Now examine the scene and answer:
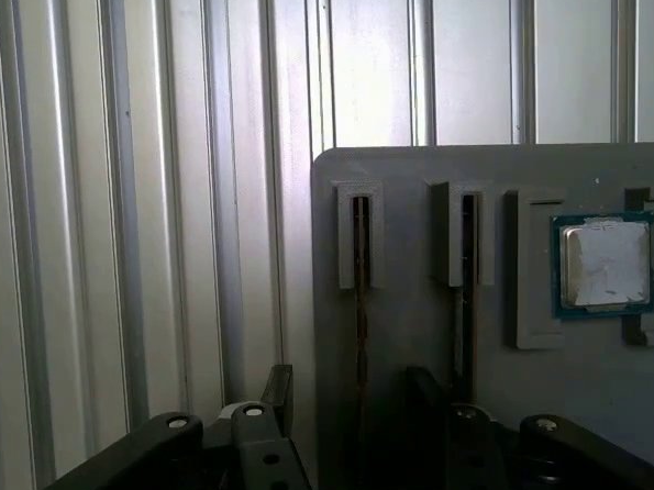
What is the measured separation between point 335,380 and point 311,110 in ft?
0.340

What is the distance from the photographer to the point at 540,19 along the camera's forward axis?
16.5 centimetres

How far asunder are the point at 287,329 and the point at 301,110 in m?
0.084

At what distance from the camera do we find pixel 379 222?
0.150 meters

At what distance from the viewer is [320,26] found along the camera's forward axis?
16.4 centimetres

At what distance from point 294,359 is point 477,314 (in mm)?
72

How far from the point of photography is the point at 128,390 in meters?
0.170

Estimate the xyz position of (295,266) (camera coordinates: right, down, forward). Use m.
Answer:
(-0.012, 0.008, 0.167)

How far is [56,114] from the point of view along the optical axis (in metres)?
0.163

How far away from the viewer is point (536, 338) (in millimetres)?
157

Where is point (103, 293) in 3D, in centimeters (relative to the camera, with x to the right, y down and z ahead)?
(-8.7, 1.9, 16.7)

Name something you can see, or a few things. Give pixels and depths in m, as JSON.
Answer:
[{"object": "aluminium table", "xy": [132, 196], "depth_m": 0.166}, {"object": "square silver processor chip", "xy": [606, 264], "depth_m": 0.153}, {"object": "ram", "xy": [361, 257], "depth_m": 0.151}, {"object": "grey holder plate", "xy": [407, 168], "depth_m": 0.161}]

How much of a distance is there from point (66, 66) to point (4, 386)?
12.8cm

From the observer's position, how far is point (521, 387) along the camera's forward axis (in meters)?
0.168

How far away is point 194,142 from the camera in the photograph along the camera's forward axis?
0.165 m
